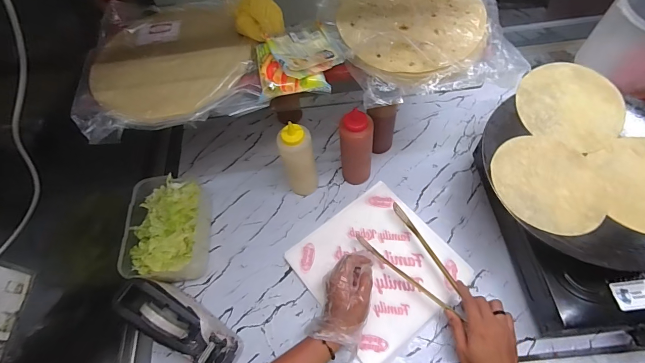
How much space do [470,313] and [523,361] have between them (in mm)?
134

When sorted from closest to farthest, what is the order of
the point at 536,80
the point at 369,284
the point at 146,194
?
the point at 369,284 → the point at 536,80 → the point at 146,194

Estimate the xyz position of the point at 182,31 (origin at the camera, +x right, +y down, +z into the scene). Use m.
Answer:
(-0.242, -0.258, 0.577)

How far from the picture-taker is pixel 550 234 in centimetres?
49.7

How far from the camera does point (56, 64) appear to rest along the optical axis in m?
0.58

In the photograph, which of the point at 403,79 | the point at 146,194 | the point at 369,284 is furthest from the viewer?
the point at 146,194

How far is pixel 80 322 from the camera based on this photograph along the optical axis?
534 millimetres

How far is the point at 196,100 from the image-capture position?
19.95 inches

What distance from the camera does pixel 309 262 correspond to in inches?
25.26

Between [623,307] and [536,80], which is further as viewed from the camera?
[536,80]

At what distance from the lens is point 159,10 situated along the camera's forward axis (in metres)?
0.61

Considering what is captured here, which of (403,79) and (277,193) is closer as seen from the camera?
(403,79)

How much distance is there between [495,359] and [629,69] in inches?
27.64

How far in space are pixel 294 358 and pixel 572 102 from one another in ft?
2.13

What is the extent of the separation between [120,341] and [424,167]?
66.1 centimetres

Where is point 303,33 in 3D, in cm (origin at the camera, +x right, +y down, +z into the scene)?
(-3.0, -23.3, 52.6)

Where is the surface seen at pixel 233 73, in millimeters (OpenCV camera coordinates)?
(-138, -167, 517)

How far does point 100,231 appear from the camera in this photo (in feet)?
2.01

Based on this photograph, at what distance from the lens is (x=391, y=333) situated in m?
0.57

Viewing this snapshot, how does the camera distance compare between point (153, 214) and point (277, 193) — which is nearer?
point (153, 214)

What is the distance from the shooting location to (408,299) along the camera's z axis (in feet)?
1.94

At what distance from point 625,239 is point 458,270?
0.788ft

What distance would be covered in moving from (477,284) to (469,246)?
0.229 feet
